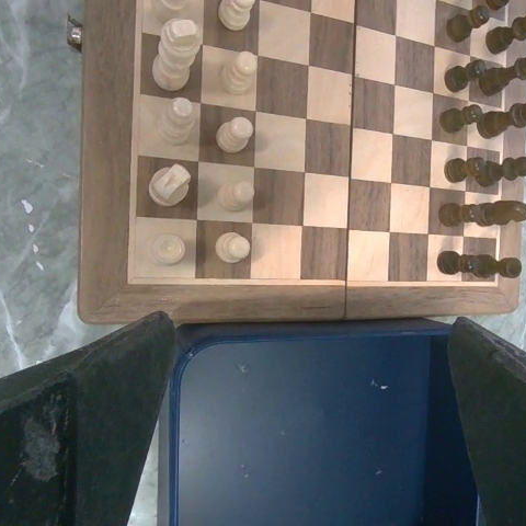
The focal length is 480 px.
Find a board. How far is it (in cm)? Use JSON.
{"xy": [341, 159], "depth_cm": 28.2}
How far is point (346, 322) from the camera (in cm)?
28.6
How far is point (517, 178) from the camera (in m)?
0.338
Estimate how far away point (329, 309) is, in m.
0.282
